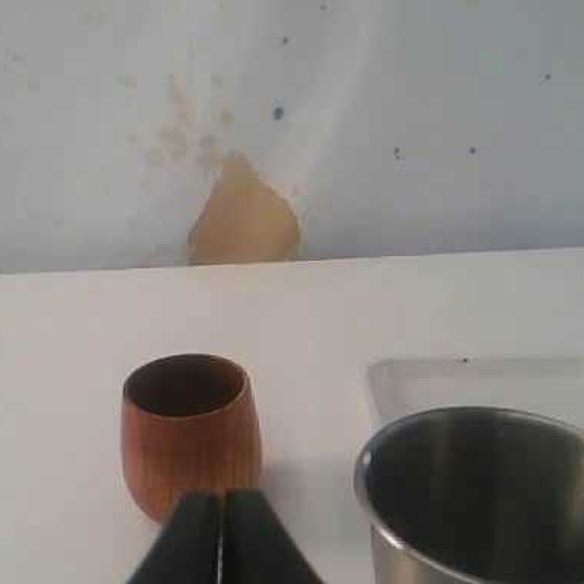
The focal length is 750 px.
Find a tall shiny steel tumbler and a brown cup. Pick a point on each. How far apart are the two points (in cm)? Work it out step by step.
Tall shiny steel tumbler: at (517, 526), depth: about 32.4 cm
Brown cup: at (191, 438), depth: about 35.4 cm
Difference in the image plane: about 14.4 cm
Depth difference = 35.4 - 32.4 = 3.0 cm
Straight-line distance = sqrt(difference in the image plane^2 + depth difference^2) = sqrt(14.4^2 + 3.0^2) = 14.7 cm
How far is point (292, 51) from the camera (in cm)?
62.3
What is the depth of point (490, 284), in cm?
64.9
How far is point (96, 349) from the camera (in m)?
0.58
